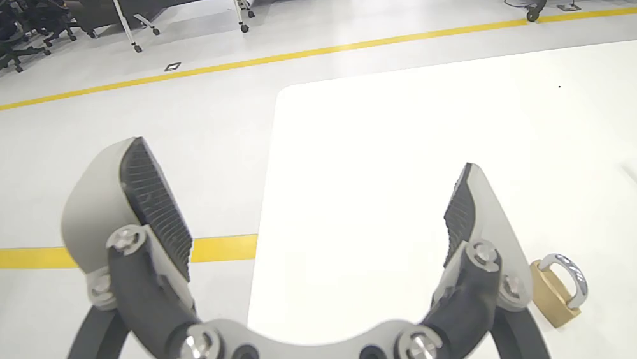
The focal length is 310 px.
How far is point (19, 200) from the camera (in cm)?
157.1
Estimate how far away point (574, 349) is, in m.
0.218
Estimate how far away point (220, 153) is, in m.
1.555
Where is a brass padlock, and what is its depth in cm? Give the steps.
Position in the image: (553, 300)
Edges: (539, 260), (577, 315)
Size in pixels = √((577 - 539)² + (315 - 260)²) = 67 px
True size ≈ 4.7 cm
Distance from the camera = focal length × true size / size in pixels = 310 × 4.7 / 67 = 21.7 cm
